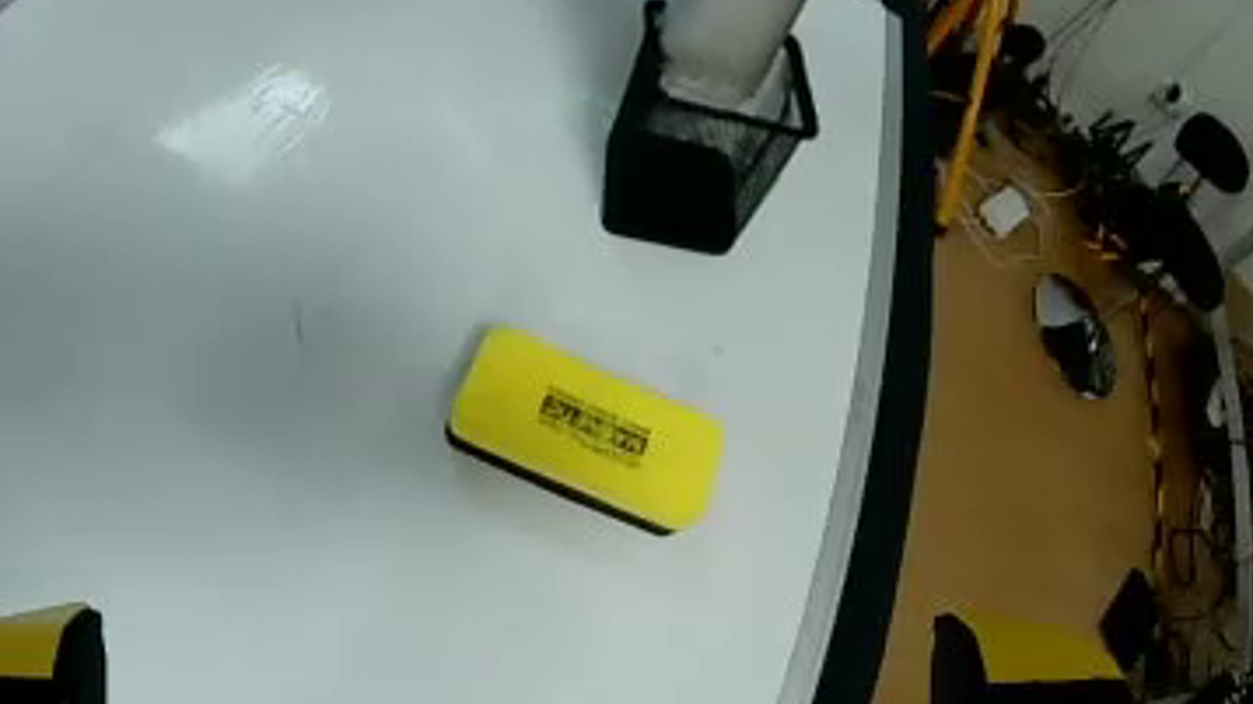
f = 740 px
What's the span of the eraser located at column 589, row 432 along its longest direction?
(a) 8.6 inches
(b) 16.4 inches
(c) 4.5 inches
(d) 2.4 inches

c

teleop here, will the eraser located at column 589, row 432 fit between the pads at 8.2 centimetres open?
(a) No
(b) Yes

b

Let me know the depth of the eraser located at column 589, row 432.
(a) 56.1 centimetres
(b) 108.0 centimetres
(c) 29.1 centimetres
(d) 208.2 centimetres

c

